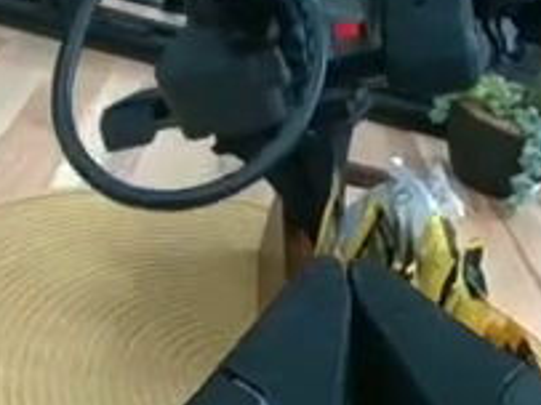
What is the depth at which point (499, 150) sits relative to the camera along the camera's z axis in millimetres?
646

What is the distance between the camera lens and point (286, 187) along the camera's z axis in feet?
1.36

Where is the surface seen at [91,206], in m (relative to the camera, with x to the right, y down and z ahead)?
(-0.098, 0.002, 0.477)

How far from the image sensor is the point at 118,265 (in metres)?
0.43

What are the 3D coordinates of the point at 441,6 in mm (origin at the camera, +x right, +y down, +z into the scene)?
(75, -86, 375)

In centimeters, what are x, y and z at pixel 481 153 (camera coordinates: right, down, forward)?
(16.0, -3.8, 65.9)

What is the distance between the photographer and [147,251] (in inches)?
17.78

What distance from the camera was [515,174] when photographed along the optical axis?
25.25 inches

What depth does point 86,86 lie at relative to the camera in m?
0.65

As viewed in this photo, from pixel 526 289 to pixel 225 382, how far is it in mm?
491

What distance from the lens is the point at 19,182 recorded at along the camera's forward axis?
1.590ft

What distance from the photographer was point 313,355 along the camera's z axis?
3.07 inches

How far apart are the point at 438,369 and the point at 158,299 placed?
0.34 metres

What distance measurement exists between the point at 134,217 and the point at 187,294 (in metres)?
0.08

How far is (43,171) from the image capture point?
19.79 inches

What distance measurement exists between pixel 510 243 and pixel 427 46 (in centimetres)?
26.9
